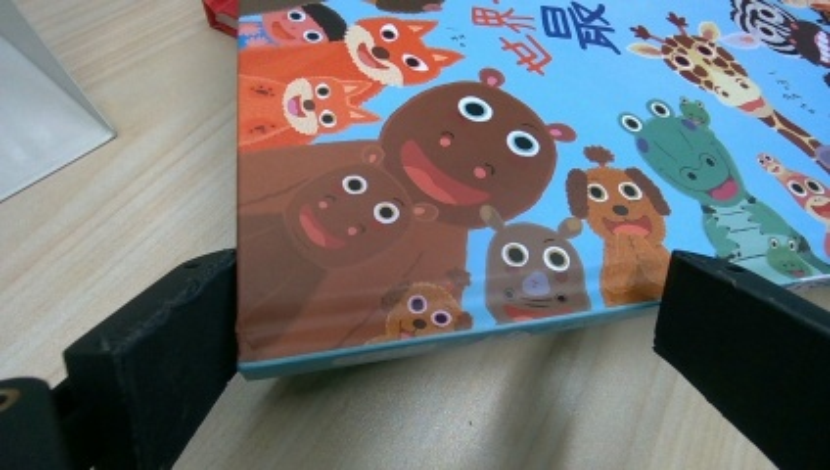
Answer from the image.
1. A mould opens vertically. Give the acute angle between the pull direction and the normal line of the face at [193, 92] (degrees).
0
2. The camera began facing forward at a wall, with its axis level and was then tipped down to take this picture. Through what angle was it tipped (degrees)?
59
